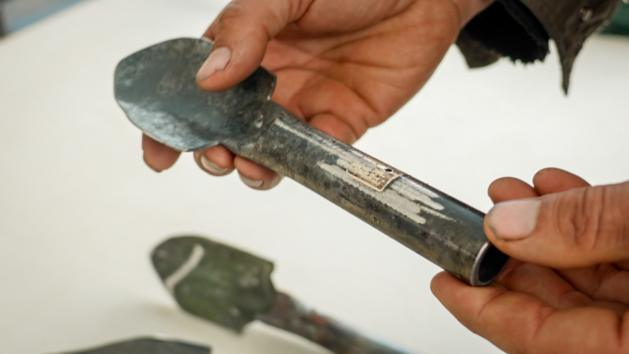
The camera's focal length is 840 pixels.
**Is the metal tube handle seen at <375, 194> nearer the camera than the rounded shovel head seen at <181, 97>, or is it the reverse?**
I'd say the metal tube handle.

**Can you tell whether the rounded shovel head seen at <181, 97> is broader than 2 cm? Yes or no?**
yes

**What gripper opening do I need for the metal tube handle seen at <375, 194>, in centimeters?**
2.3 cm or so.

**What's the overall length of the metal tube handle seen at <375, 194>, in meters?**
I'd say 0.114 m.

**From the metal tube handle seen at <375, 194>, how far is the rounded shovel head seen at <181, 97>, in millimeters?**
About 138 mm.

